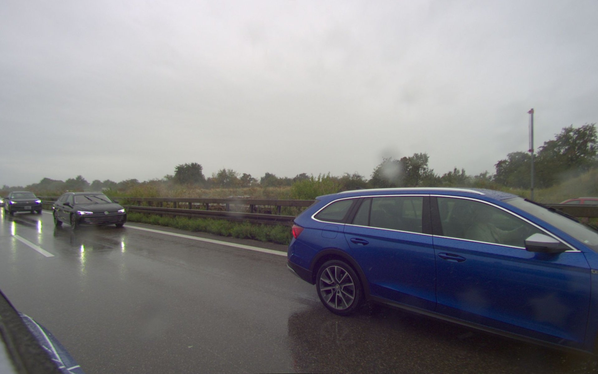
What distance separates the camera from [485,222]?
2.78 meters

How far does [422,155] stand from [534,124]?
224ft

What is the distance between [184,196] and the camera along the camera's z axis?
1559cm

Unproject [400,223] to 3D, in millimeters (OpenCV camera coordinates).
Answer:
(1133, 389, 3310)

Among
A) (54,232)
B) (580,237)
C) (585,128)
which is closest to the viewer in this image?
(580,237)

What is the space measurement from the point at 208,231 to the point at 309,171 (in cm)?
414

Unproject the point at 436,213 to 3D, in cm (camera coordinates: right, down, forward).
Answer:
(146, 27, 318)

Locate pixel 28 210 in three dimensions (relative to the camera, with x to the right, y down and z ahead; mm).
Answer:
(-19443, 1714, 22690)

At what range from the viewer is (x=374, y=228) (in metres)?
4.66

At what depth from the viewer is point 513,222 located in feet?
8.71

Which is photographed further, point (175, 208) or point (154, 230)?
point (175, 208)

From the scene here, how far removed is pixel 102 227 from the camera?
12625 mm

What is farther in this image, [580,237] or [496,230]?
[580,237]

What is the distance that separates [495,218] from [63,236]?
41.8 feet

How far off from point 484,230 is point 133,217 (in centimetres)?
1600

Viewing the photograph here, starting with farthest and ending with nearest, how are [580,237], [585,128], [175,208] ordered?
[585,128]
[175,208]
[580,237]

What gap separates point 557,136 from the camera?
194 feet

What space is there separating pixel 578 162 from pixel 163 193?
67.6 metres

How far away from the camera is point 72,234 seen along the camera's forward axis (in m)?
11.7

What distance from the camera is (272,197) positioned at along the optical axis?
11.3m

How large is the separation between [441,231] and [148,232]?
10629 millimetres

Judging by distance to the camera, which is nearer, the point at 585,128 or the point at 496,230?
the point at 496,230

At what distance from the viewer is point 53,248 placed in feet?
27.8
